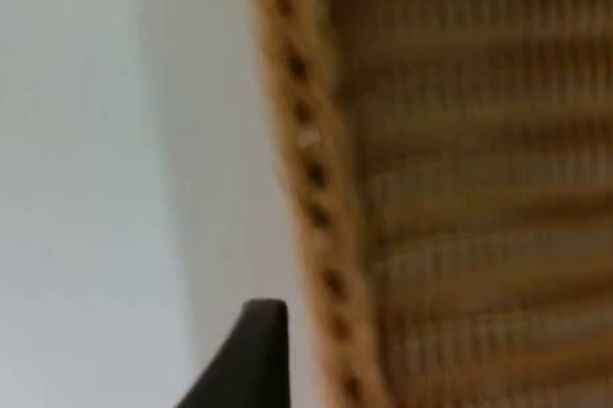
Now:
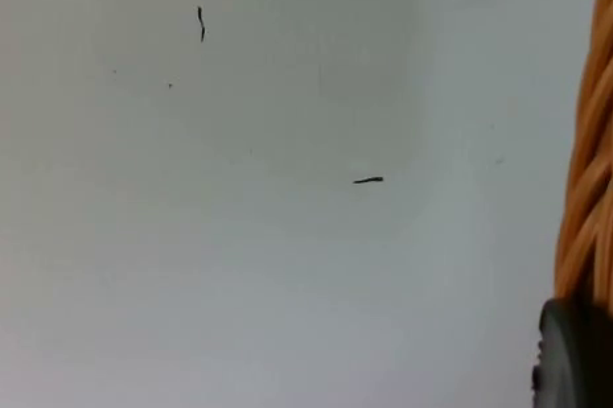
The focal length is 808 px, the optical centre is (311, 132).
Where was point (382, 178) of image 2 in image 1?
out of view
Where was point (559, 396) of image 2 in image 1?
on the gripper
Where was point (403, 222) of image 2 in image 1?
out of view
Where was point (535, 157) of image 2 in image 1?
out of view
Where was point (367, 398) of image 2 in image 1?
out of view
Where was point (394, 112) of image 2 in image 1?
out of view
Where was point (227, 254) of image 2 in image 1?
out of view
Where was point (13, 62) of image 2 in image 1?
out of view
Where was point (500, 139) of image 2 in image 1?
out of view
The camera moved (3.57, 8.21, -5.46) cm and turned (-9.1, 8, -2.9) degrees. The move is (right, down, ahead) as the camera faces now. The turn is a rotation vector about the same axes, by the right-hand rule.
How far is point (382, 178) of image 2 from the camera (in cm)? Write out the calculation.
Same point in image 1: out of view, so can't triangulate
Depth ~ 36.3 cm
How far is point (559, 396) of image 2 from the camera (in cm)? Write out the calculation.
Same point in image 1: it moves with the camera, so can't triangulate
Depth ~ 10.0 cm
